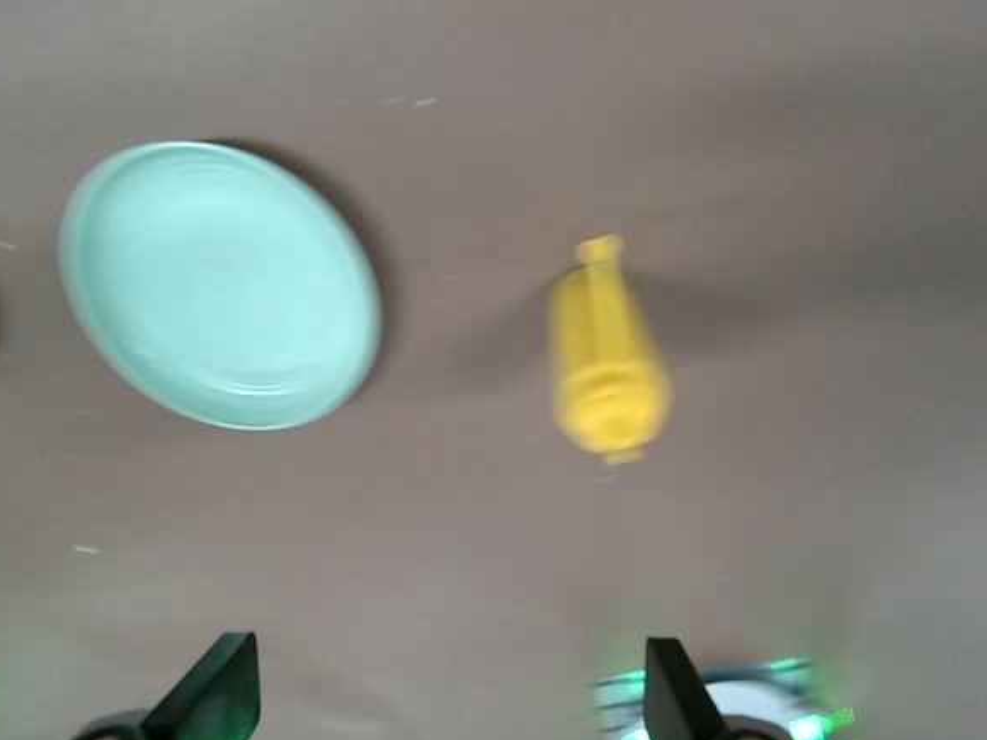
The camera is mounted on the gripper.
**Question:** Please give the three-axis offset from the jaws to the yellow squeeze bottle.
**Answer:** 6.2 centimeters to the right, 4.5 centimeters up and 14.9 centimeters forward to get there.

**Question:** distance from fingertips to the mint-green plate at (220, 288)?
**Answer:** The gap is 36.1 centimeters.

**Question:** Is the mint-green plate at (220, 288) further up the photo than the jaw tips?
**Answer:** Yes.

